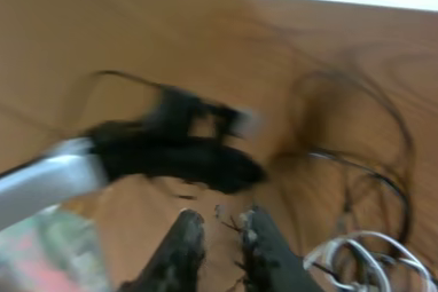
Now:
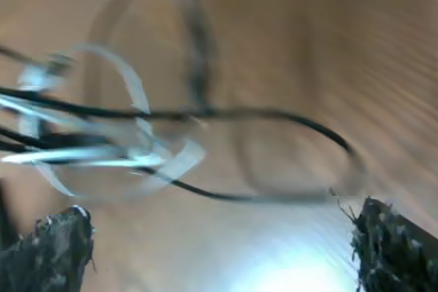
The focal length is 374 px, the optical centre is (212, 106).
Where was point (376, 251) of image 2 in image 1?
on the gripper
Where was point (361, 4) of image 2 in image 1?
[426, 163]
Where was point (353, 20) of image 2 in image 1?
[422, 173]
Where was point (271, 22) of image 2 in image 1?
[364, 170]
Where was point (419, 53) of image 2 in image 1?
out of view
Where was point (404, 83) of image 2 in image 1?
out of view
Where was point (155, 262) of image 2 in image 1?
out of view
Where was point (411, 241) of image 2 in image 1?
on the gripper
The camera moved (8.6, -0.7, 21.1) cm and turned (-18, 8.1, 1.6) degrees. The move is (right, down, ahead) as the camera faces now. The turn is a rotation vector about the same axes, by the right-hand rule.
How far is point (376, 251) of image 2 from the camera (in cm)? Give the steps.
In image 1: it moves with the camera, so can't triangulate
Estimated depth ≈ 8.1 cm
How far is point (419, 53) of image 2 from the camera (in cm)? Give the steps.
In image 1: out of view, so can't triangulate
Estimated depth ≈ 25.7 cm
